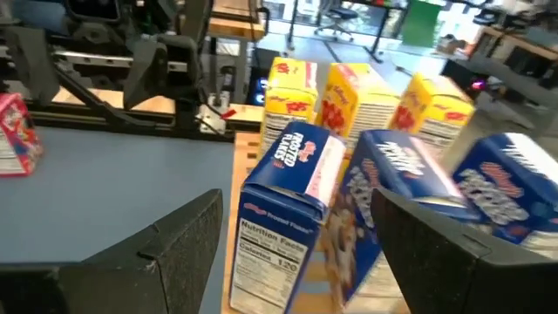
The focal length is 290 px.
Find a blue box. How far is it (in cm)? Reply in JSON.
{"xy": [506, 171], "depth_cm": 18.9}
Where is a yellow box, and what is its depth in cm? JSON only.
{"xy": [434, 112], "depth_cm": 26.5}
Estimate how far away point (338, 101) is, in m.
0.275
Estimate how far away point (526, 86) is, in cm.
269.0
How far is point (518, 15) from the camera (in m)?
2.941
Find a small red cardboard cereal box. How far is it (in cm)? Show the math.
Pixel: (20, 143)
Edge pixels: (21, 98), (21, 175)
Size in the image = 175 - 98 = 77 px
Physical size: about 12.8 cm
Depth = focal length * physical size / size in the image = 290 * 12.8 / 77 = 48.2 cm
